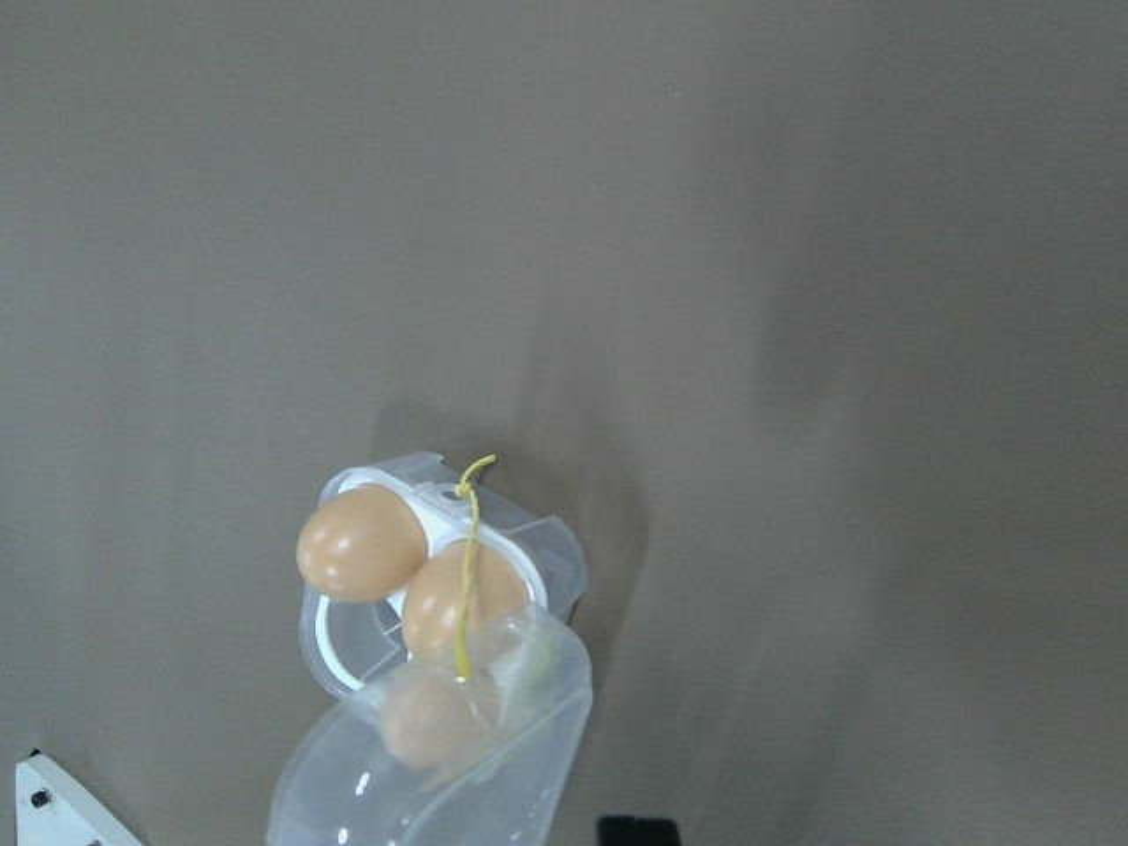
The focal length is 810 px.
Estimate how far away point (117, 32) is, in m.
0.376
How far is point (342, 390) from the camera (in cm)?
34.6
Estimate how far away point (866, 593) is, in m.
0.247
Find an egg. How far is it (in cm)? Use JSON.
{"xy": [362, 545], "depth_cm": 28.3}
